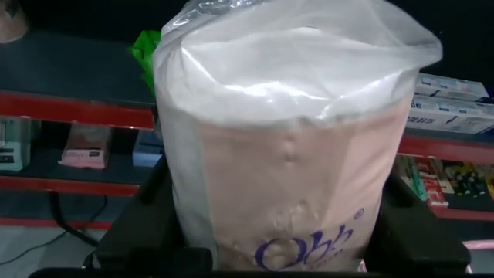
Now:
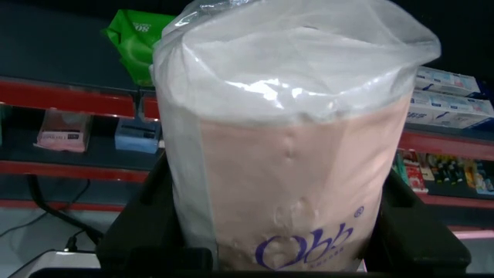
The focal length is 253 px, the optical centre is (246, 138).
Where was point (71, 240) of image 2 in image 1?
[88, 258]
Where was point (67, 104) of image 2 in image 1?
[93, 118]
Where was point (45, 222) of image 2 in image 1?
[64, 241]
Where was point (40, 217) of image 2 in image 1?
[59, 236]
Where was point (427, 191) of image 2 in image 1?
[447, 204]
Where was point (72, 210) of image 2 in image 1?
[91, 229]
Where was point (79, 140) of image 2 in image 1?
[100, 158]
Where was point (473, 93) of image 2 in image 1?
[482, 98]
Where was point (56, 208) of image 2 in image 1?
[75, 228]
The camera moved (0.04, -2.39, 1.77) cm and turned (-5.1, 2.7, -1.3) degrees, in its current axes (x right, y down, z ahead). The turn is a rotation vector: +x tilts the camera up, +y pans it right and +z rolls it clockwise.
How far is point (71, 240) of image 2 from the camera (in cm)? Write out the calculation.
Same point in image 1: (88, 258)
Lens distortion: small
With the camera's turn undone = (88, 258) rotated by (5.1, -2.7, 1.3) degrees = (75, 231)
Disparity in y = 231 - 240 = -9 px, too small to triangulate
Estimated depth ≈ 98.8 cm
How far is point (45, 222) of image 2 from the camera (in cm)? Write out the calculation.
Same point in image 1: (64, 241)
Lens distortion: small
With the camera's turn undone = (64, 241) rotated by (5.1, -2.7, 1.3) degrees = (49, 214)
Disparity in y = 214 - 222 = -8 px, too small to triangulate
Estimated depth ≈ 103.2 cm
